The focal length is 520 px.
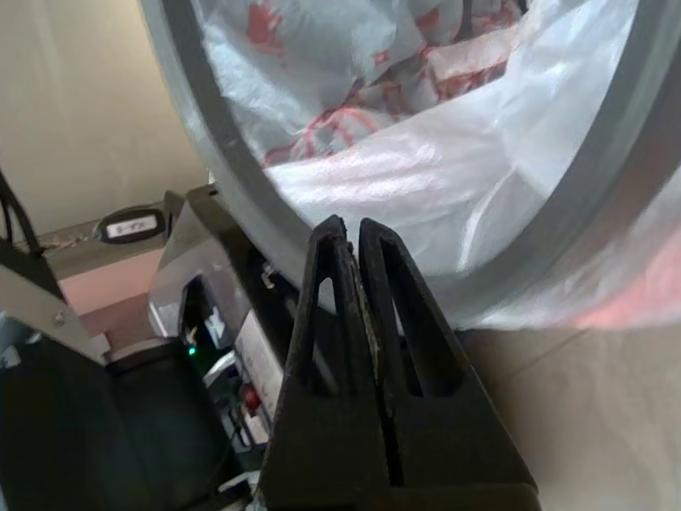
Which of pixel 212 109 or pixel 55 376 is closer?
pixel 212 109

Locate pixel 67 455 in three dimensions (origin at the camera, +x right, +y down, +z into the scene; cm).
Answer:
(-20.1, 14.7, 37.1)

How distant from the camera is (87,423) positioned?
0.391m

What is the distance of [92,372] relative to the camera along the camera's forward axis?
1.356 feet

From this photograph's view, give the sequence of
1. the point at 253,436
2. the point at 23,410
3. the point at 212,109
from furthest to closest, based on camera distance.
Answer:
the point at 253,436 → the point at 23,410 → the point at 212,109

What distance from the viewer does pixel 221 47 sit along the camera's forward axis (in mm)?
272

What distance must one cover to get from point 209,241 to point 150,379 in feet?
0.442

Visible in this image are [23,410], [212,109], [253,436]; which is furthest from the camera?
[253,436]

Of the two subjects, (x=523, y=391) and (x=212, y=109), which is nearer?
(x=212, y=109)

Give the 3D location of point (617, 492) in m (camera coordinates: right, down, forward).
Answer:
(0.252, 0.217, 0.485)

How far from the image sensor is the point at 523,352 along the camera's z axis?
528 millimetres

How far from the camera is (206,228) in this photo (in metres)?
0.483

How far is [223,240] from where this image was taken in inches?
18.10

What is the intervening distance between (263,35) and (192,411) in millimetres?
332

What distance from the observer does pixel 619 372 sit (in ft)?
1.459

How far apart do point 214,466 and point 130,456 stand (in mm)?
79

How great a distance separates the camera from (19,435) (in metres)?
0.357

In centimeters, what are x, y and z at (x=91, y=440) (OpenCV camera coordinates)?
(-19.0, 14.1, 38.7)

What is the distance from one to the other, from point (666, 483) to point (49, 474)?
1.587ft

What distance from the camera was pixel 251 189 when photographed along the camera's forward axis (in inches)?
9.90

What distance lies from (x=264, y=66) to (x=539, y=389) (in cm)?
41.5

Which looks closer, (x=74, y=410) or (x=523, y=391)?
(x=74, y=410)
